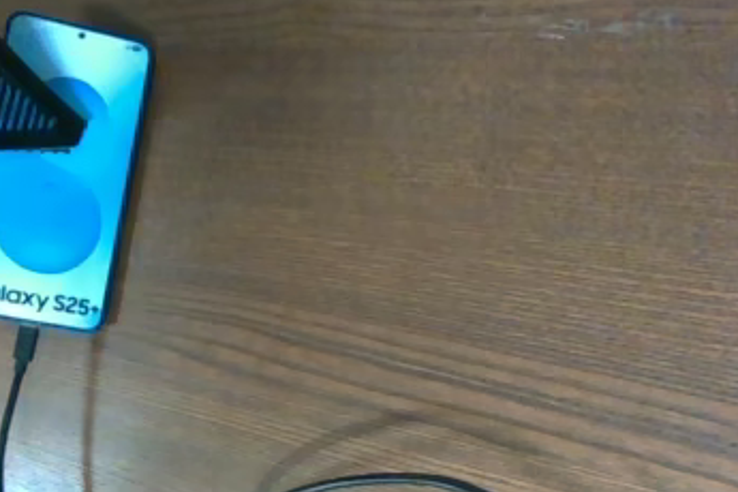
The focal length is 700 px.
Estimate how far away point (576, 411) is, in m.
0.270
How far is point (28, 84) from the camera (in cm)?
32.9
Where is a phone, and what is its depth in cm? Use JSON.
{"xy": [50, 212], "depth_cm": 36.7}
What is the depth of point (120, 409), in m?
0.375
